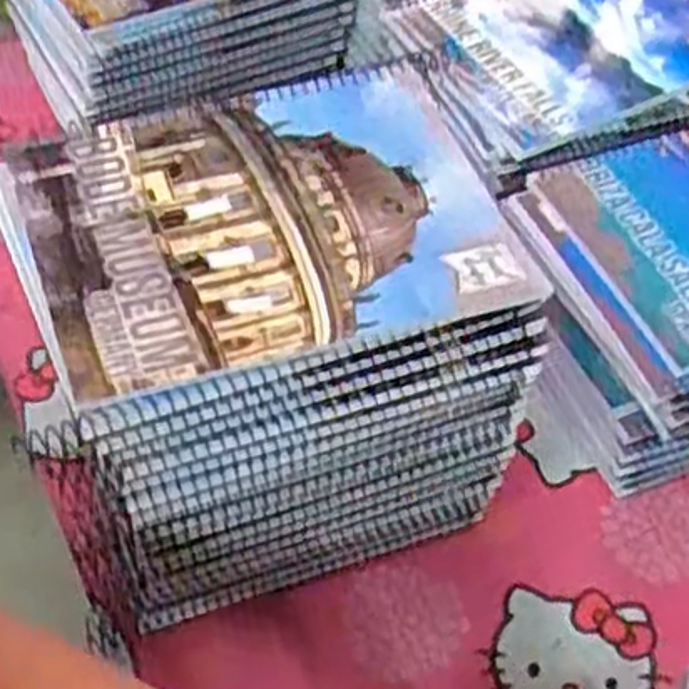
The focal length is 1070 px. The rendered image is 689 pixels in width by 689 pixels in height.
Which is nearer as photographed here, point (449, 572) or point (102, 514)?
point (102, 514)

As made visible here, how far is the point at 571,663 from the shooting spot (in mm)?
564

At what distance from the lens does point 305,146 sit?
0.485m

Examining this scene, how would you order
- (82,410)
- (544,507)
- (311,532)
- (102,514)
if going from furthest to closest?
(544,507) → (311,532) → (102,514) → (82,410)

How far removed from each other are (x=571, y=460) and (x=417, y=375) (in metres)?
0.206

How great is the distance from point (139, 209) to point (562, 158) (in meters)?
0.286

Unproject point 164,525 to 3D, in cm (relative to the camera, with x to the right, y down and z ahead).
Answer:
(-7.9, 8.0, 46.6)

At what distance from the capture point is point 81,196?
1.479ft

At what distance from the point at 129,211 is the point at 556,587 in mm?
311

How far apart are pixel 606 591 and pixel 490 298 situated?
223 millimetres

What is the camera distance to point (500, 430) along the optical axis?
53.6 cm

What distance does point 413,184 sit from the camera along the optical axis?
0.476 meters

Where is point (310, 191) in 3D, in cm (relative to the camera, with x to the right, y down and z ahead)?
(-1.5, -6.7, 46.6)

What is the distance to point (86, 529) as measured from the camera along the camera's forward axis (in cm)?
44.0

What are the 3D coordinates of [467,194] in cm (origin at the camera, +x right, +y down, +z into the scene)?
(5.4, -6.6, 47.4)

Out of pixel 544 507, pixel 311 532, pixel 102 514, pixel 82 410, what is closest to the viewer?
pixel 82 410

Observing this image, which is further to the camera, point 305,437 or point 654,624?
point 654,624

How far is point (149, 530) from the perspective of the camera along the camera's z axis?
0.463m

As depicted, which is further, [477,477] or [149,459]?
[477,477]

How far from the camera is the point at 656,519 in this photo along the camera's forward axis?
24.35 inches

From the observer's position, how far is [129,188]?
45.7 cm

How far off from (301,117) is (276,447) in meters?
0.156

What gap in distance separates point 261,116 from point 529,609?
11.63 inches
